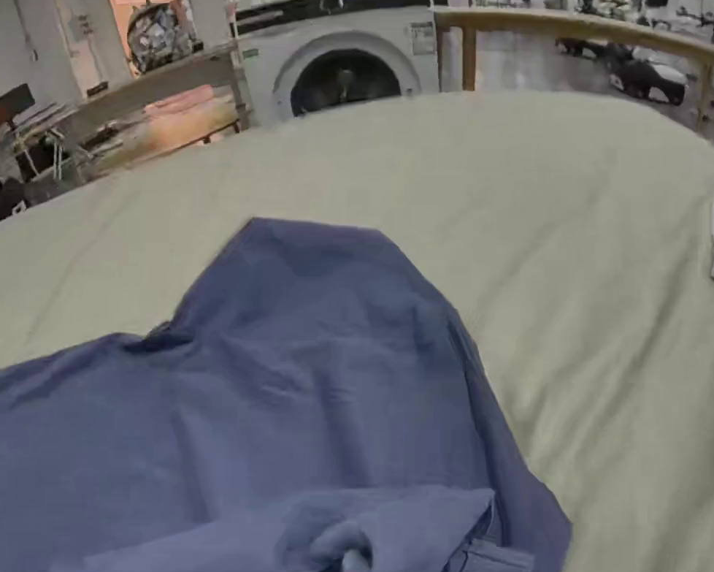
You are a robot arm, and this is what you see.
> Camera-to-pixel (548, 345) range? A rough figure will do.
~25 centimetres
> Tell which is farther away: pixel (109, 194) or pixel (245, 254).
pixel (109, 194)
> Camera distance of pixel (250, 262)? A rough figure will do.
~31 centimetres
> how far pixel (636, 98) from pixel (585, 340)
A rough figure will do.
~412 centimetres
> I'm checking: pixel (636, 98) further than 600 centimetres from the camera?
no
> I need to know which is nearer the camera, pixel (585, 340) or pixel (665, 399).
pixel (665, 399)
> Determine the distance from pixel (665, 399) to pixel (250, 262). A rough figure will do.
~30 centimetres
